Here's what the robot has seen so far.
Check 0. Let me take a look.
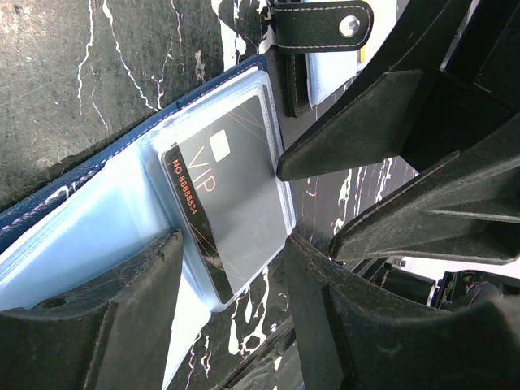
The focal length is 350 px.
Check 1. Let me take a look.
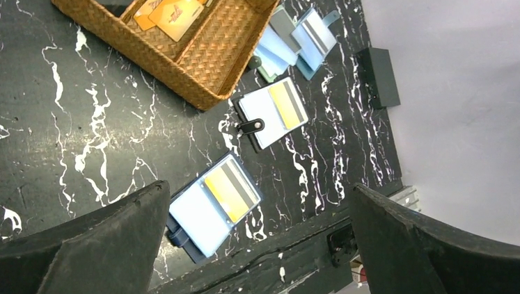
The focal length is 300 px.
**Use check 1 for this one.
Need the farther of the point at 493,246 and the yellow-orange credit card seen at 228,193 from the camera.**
The yellow-orange credit card seen at 228,193.

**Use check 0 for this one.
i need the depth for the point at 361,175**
13.3 inches.

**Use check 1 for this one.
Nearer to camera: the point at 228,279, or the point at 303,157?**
The point at 228,279.

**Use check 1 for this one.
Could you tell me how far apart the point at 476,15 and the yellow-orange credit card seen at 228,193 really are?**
27.0 inches.

